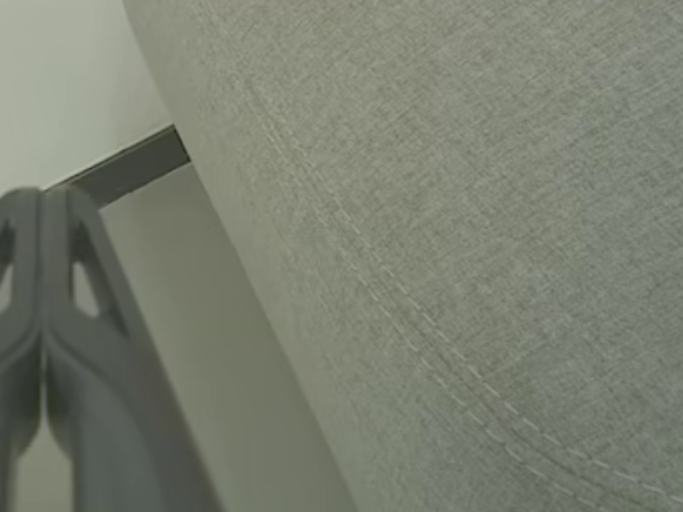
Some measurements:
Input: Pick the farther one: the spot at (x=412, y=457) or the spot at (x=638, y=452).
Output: The spot at (x=412, y=457).
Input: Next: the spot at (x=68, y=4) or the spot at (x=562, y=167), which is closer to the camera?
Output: The spot at (x=562, y=167) is closest.
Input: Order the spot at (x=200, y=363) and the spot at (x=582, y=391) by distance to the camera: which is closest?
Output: I'd say the spot at (x=582, y=391).
